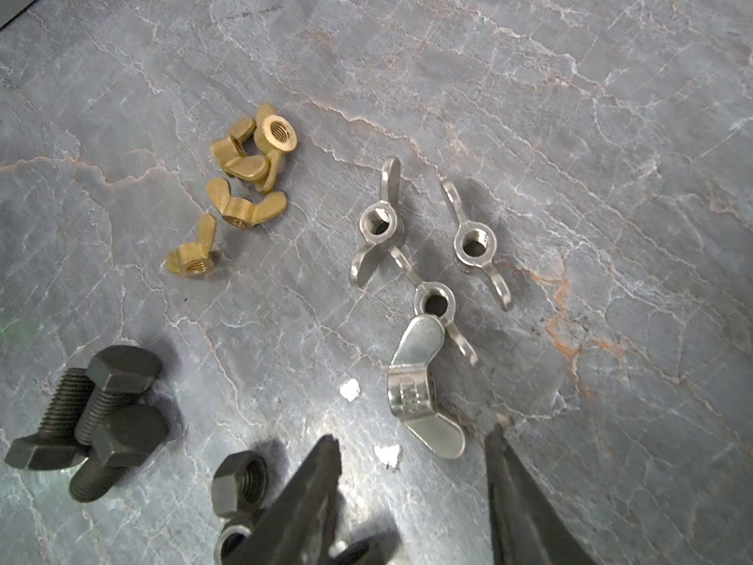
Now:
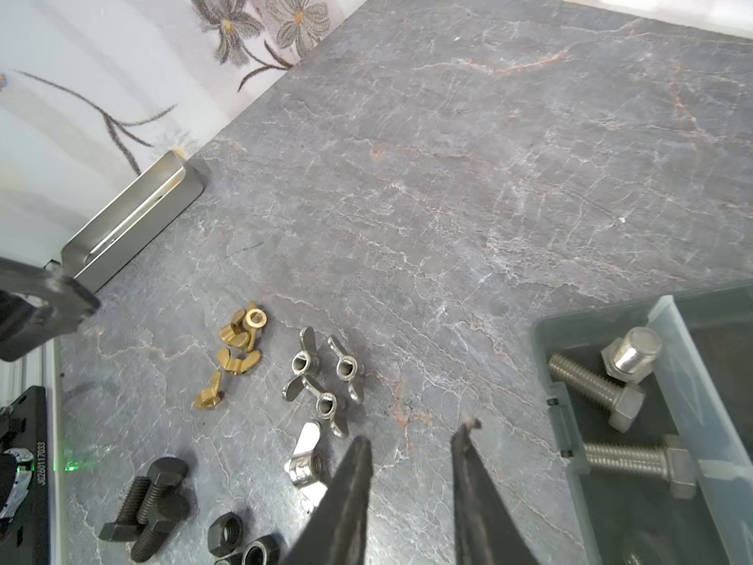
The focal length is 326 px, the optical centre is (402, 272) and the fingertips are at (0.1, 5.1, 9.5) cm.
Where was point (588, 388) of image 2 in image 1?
out of view
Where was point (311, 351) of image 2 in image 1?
[394, 206]
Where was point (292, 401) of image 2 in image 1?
[354, 286]
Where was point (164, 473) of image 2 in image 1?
[118, 374]
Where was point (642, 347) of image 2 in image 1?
out of view
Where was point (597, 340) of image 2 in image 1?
out of view
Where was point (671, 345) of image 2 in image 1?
out of view
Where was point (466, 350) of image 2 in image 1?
[700, 245]
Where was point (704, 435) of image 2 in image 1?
out of view
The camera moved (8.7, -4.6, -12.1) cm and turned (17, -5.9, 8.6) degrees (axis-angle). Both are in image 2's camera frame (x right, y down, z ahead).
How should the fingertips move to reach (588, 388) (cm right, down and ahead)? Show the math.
In image 1: out of view, so can't triangulate
Depth by eye ~ 19.0 cm
Right of the camera ~ 10.9 cm
Down from the camera ~ 6.3 cm
From the fingertips = (right, down, depth) - fingertips = (10.9, 6.3, 19.0) - (0.1, 5.1, 9.5) = (10.8, 1.2, 9.5) cm
If I closed now, would that point be between the fingertips? no
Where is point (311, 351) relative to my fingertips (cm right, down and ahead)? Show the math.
In image 1: (394, 206)
Lens distortion: small
Without the rotation = (394, 206) rotated by (-17, 5.9, -8.6) degrees = (425, 303)
Shift in x = 425 - 311 = 114 px
Pixels from centre = 425 - 402 = 23 px
Depth = (focal length * move right - pixels from centre * move ahead) / shift = (326 * 8.7 - 23 * (-12.1)) / 114 = (2836.2 - (-278.3)) / 114 = 3114.5 / 114 = 27.3 cm
Right of the camera ~ -7.7 cm
Down from the camera ~ 6.2 cm
From the fingertips = (right, down, depth) - fingertips = (-7.7, 6.2, 27.3) - (0.1, 5.1, 9.5) = (-7.8, 1.1, 17.8) cm
If I closed now, would that point be between the fingertips? no
